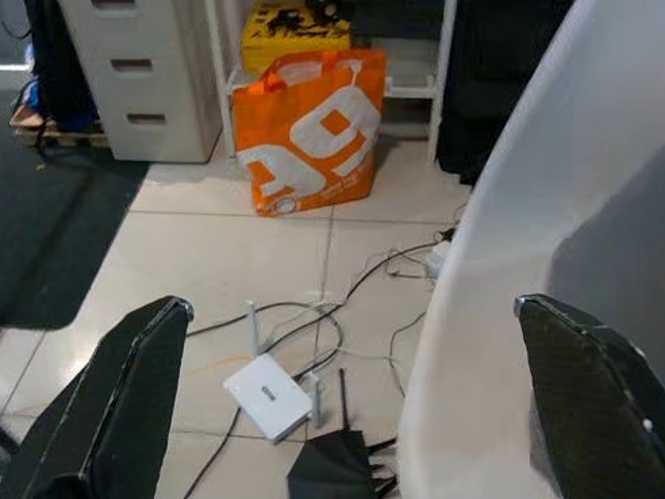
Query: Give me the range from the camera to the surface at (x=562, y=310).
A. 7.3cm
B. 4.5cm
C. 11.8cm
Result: C.
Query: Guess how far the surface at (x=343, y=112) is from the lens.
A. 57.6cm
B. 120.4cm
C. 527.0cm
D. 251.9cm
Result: B.
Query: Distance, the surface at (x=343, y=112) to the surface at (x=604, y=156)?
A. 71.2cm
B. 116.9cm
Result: A.
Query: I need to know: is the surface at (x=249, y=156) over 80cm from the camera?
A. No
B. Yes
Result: B.
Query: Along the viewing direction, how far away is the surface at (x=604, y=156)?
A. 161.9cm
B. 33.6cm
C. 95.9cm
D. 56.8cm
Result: D.
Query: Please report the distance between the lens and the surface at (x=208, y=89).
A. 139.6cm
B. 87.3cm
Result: A.
